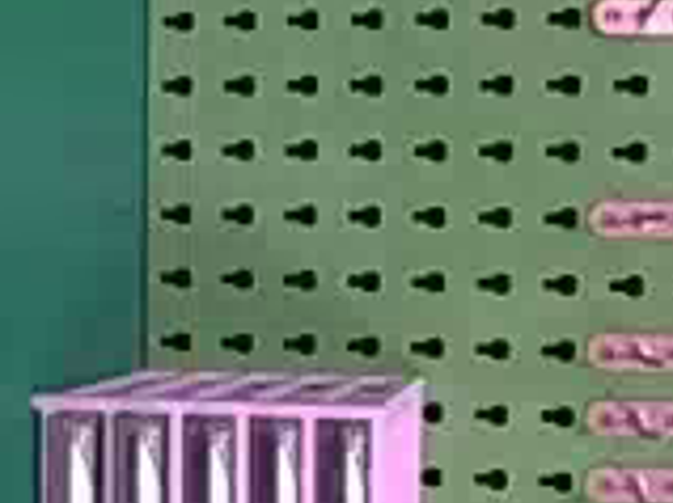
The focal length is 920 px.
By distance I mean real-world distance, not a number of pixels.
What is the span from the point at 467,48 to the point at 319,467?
33.4 cm

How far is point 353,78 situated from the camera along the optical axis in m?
0.715

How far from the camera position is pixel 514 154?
68.3cm

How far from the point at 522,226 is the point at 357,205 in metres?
0.128

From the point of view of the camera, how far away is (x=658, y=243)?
65.6cm

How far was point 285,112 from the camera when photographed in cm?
72.8

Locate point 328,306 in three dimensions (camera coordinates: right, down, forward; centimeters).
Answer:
(-0.3, 4.3, 71.9)

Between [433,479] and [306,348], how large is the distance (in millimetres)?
145

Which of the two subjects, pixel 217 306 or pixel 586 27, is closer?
pixel 586 27

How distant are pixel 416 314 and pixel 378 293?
0.111 feet

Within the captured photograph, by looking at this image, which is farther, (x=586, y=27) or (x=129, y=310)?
(x=129, y=310)

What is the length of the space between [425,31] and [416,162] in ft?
0.328

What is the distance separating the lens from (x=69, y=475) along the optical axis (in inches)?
23.06

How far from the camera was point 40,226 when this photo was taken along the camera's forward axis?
2.017ft

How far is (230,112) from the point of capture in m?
0.739

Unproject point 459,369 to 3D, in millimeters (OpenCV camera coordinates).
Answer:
(96, 91, 693)

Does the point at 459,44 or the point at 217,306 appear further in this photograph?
the point at 217,306

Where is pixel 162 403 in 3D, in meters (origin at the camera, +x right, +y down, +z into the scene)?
(-0.104, 0.095, 0.588)

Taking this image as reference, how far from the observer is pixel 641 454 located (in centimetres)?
65.8

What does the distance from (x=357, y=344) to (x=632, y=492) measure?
24.1 centimetres

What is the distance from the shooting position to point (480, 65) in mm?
691
